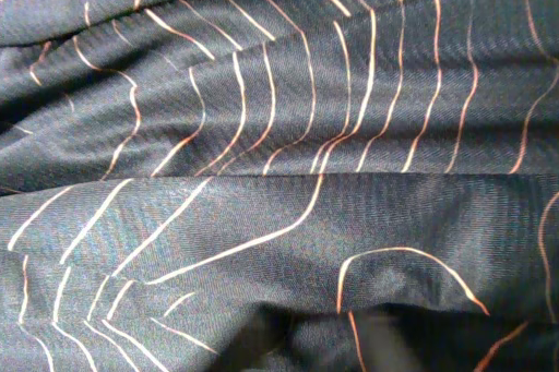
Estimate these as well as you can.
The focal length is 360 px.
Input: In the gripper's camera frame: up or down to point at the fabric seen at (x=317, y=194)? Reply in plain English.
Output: The gripper, to aim squarely at the fabric seen at (x=317, y=194), must move in the image up.
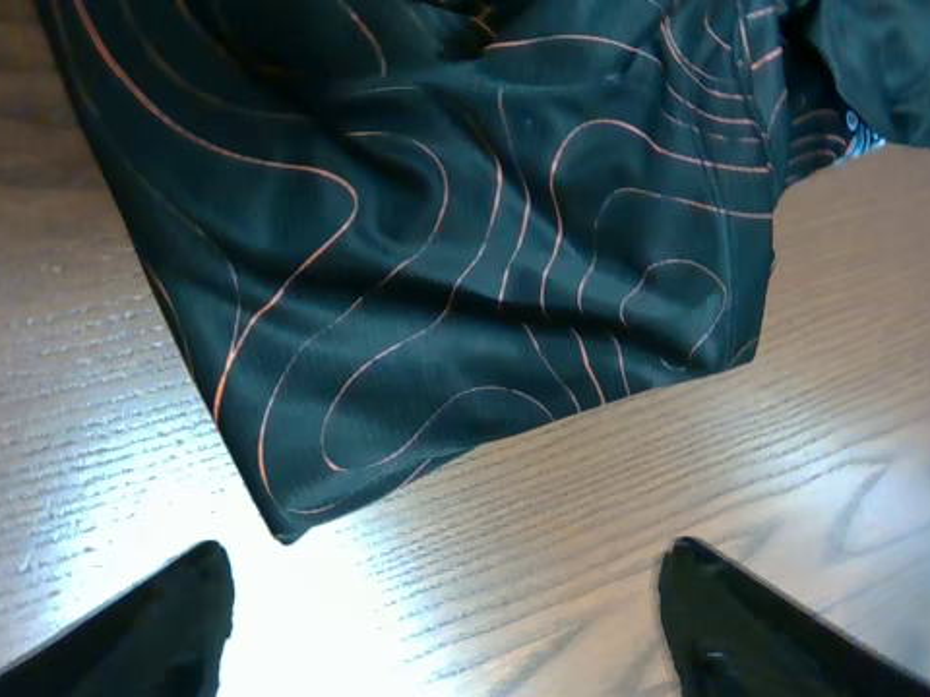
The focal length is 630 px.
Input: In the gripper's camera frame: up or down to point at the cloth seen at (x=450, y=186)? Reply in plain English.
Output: The gripper, to aim squarely at the cloth seen at (x=450, y=186), must move in the image up.
